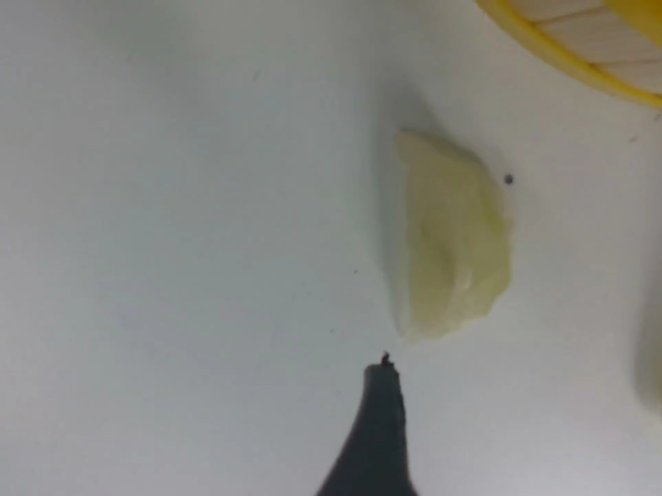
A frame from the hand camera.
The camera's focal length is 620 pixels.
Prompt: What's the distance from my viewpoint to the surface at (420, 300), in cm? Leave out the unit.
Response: 17.3

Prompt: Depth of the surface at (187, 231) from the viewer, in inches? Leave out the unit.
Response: 6.9

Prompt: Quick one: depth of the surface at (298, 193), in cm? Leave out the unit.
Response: 17.5

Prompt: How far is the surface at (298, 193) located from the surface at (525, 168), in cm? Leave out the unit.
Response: 6.4

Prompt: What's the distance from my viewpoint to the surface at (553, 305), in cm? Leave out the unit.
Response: 18.7

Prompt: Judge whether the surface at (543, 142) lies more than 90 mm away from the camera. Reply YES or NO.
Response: YES

